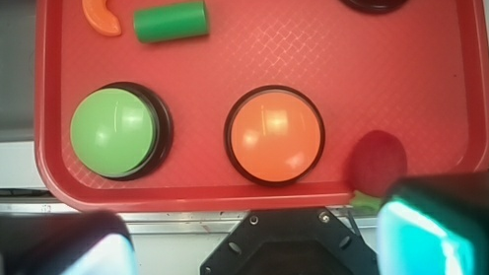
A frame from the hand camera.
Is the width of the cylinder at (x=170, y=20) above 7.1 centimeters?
no
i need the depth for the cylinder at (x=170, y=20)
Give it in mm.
about 273 millimeters
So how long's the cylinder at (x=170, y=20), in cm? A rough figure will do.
about 6 centimeters
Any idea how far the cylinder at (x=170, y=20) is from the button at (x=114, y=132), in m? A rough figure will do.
about 0.10 meters
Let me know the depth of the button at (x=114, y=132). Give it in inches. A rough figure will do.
about 10 inches
